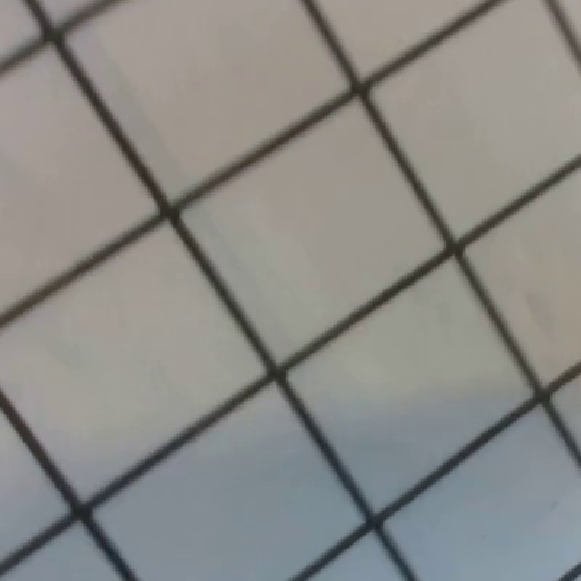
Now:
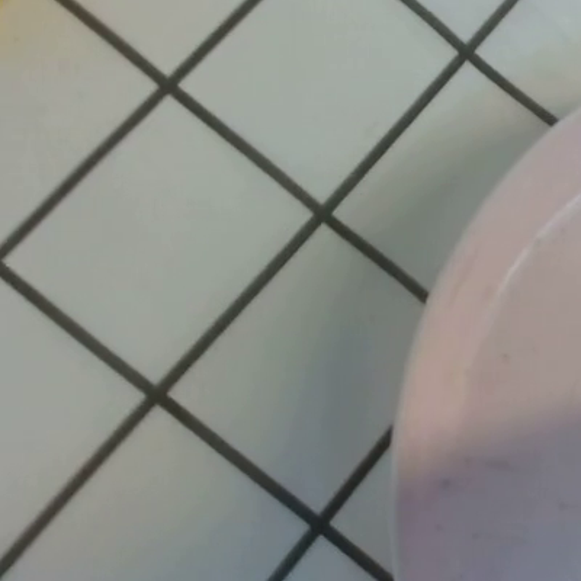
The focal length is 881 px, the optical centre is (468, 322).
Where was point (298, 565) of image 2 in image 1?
out of view
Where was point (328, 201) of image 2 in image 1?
out of view
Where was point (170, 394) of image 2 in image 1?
out of view
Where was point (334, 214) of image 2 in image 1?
out of view
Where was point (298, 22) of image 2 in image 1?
out of view
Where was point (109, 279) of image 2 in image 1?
out of view
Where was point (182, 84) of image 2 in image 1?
out of view
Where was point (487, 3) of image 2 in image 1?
out of view
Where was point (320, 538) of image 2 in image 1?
out of view
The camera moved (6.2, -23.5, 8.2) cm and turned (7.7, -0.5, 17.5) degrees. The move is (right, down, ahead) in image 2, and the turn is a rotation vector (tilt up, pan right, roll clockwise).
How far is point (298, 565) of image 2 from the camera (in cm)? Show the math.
In image 1: out of view, so can't triangulate
Depth by eye ≈ 19.3 cm
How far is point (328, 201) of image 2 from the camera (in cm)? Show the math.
In image 1: out of view, so can't triangulate
Depth by eye ≈ 21.0 cm
